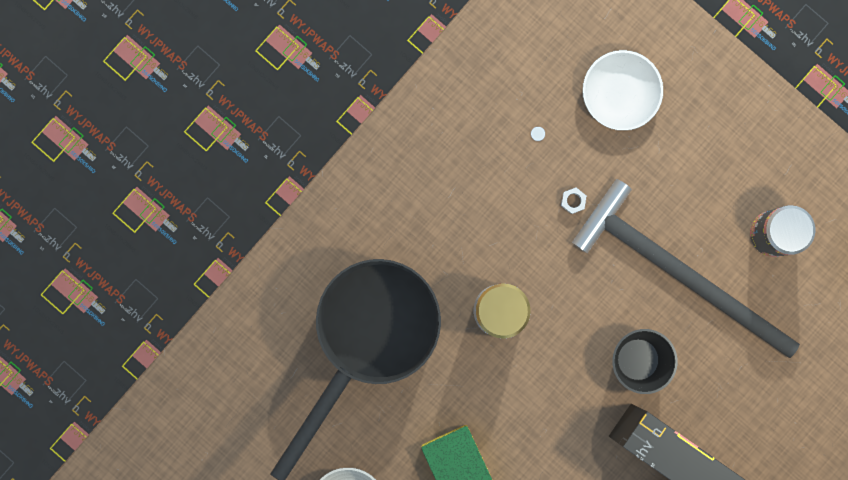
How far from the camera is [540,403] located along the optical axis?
237.1 cm

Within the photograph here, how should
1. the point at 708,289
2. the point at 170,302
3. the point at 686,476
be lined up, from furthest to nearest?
1. the point at 170,302
2. the point at 708,289
3. the point at 686,476

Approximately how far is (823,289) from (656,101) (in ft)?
1.168

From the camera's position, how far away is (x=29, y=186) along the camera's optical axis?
10.100 feet

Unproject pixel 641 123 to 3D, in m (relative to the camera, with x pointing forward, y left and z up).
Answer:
(2.356, -0.305, 0.163)

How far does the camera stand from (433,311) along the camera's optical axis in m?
2.372

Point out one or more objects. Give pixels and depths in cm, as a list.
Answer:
- can [782,231]: 225.8 cm

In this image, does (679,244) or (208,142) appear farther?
(208,142)

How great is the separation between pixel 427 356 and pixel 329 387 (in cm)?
13.9

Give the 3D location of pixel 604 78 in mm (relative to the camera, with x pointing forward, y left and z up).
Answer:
(2384, -256, 229)

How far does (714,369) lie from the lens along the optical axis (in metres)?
2.373

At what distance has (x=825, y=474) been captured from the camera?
2367 mm

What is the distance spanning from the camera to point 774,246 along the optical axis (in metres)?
2.260

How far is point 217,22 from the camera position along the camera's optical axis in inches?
121.65

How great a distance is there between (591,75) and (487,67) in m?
0.148

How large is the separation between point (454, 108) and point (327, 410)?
466mm

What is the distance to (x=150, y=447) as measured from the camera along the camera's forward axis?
2369 mm

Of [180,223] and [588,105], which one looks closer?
[588,105]
